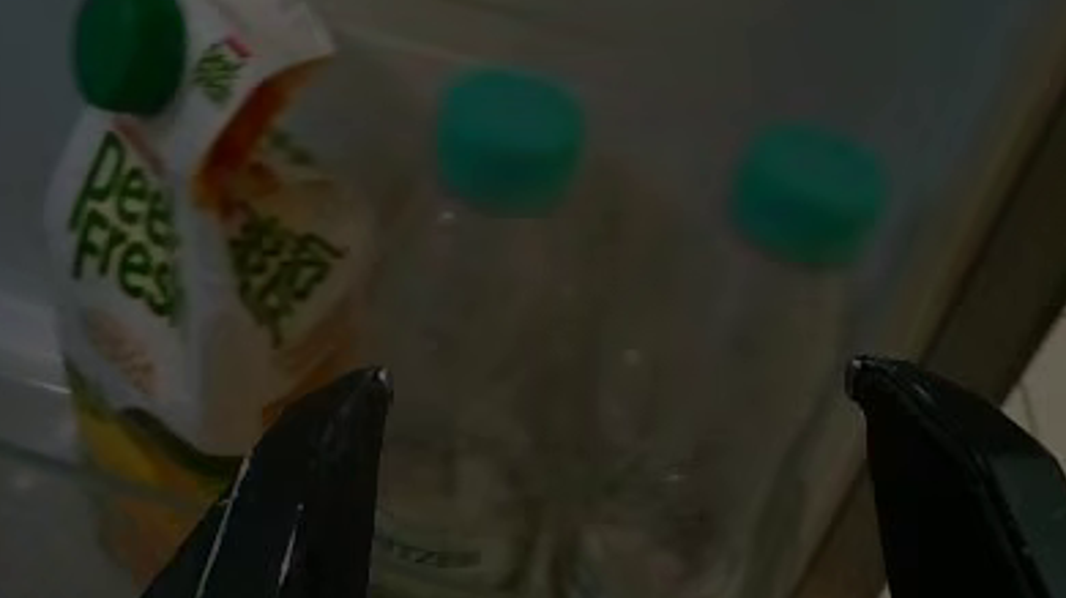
Input: Which vertical direction in the frame gets the green cap at 509,143 over to the juice pouch?
Output: down
Input: Is the green cap at 509,143 over 1 cm wide?
Output: Yes.
Input: The green cap at 509,143 stays put; if you carried the juice pouch there, would you move it right or left across the image?
Output: right
